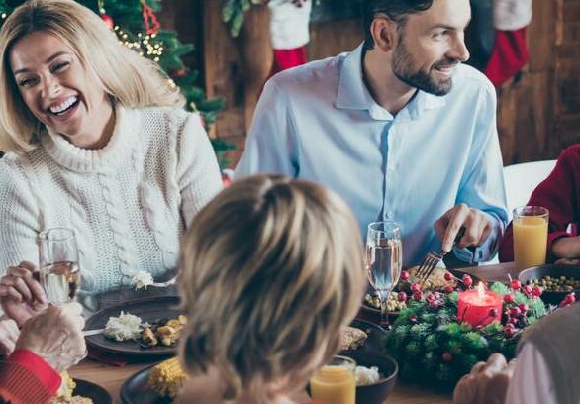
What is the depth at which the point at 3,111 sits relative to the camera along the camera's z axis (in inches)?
106

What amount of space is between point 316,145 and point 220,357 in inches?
67.8

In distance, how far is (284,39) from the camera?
4.75 metres

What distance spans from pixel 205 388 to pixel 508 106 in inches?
166

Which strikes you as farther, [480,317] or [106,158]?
[106,158]

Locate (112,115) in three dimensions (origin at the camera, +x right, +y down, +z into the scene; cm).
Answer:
(-41, -20, 277)

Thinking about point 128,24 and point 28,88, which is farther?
point 128,24

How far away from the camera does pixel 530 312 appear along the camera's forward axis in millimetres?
2047

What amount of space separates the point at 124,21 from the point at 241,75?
1129 millimetres

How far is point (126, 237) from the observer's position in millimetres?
2724

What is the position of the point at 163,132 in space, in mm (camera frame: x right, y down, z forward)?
(-293, -162, 2802)

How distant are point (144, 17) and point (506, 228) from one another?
1.68 m

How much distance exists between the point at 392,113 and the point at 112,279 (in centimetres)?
81

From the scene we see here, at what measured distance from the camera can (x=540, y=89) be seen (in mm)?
5424

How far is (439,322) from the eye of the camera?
2.03 metres

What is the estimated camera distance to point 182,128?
9.22 ft

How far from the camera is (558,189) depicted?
2.86m

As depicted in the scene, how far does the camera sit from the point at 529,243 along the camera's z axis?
8.01 ft

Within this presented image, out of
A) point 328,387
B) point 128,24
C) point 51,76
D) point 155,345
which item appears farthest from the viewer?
point 128,24

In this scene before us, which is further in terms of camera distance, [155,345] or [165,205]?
[165,205]

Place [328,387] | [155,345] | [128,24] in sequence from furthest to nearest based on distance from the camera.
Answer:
[128,24], [155,345], [328,387]

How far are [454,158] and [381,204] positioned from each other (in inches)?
8.5

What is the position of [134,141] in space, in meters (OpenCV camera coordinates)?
(-0.36, -0.14, 2.76)
